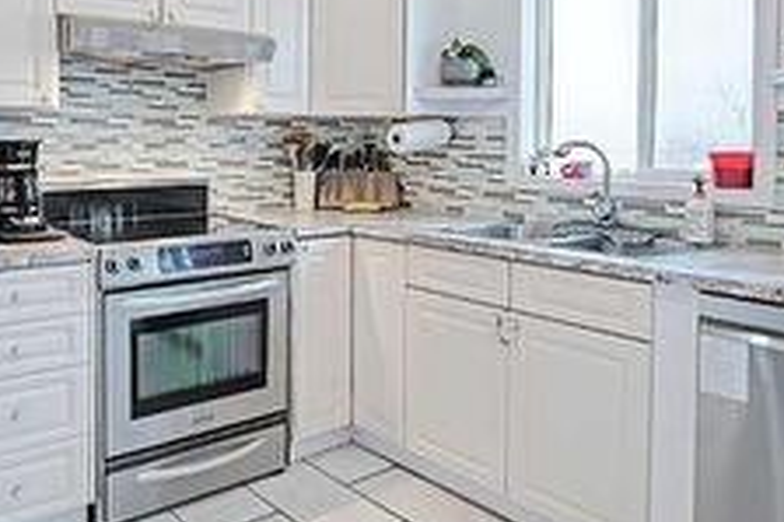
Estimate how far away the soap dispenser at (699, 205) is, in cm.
246.1
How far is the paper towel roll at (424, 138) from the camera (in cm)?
332.6
